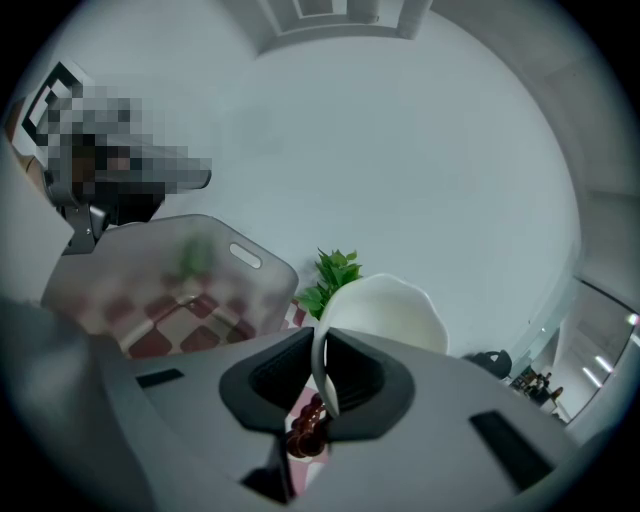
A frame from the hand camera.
Query: Tell me: the surface at (205, 132) or the surface at (310, 299), which is nearer the camera?
Result: surface at (310, 299)
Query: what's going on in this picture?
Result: a gripper is holding a white bowl by its rim above a table with a see-through bin, a red and white checkered cloth, some green leaves and another blurred-out gripper or device off to the left.
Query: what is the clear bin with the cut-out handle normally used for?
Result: it's normally used for holding, storing or carrying things.
Query: Which one is closer up, the surface at (256, 297) or the bowl @ (385, 310)?
Result: bowl @ (385, 310)
Query: Along the viewing direction, how far away is the surface at (259, 144)? Use centimetres.
Result: 42.9
